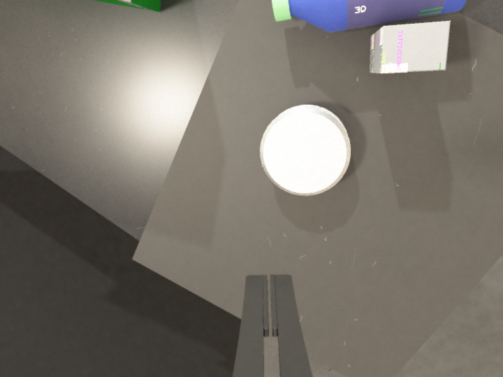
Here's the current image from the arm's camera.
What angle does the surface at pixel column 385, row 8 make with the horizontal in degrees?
46
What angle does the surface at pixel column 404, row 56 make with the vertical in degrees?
90
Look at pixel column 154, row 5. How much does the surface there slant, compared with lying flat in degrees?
90
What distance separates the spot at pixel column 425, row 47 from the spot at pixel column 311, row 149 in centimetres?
12.4
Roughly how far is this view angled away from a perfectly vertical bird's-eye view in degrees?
21
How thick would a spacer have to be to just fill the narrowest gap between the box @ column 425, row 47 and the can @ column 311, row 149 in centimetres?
4.9
